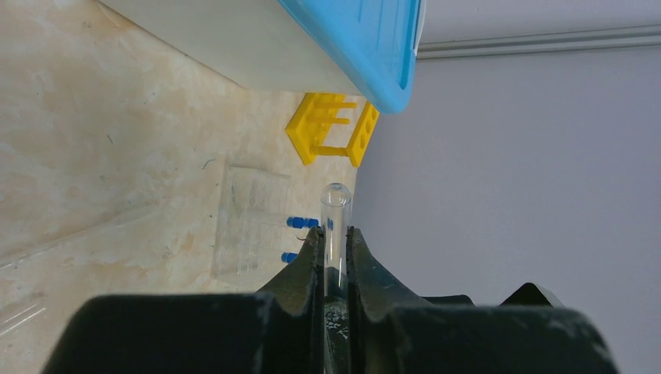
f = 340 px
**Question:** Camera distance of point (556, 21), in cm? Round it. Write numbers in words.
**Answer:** sixty-three centimetres

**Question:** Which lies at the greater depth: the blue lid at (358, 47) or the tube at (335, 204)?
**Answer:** the blue lid

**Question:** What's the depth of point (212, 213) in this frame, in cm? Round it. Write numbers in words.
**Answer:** thirty-seven centimetres

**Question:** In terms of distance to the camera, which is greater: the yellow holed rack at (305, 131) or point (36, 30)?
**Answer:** the yellow holed rack at (305, 131)

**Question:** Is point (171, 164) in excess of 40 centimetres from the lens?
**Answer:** no

